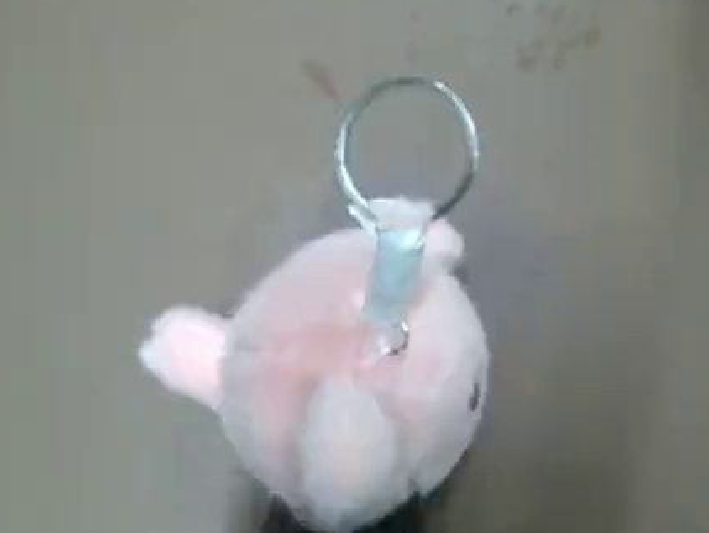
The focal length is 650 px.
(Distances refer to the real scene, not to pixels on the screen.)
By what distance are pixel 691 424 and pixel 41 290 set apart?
23.9 cm

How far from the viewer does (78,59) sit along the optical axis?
263 millimetres

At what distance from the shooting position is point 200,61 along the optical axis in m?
0.261

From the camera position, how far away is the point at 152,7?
26.7 centimetres

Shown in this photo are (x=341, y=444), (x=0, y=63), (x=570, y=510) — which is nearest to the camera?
(x=341, y=444)

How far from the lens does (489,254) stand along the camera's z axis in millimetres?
238

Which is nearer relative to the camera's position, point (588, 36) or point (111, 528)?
point (111, 528)

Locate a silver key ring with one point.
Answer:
[410, 145]

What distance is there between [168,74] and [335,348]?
0.168m

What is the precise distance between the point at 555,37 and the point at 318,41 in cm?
9.2

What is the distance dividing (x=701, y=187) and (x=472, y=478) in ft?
0.453

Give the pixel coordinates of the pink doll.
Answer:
[345, 382]

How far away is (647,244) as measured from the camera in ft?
0.773

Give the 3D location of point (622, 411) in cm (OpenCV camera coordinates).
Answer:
(9.5, 5.1, 22.2)

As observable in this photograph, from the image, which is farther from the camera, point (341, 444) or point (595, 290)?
point (595, 290)

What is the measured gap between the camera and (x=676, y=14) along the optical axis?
0.256m

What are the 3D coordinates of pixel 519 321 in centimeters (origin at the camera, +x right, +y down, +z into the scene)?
(6.0, 2.0, 23.1)

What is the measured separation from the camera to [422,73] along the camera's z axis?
10.05 inches

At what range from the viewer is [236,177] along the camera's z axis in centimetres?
24.9
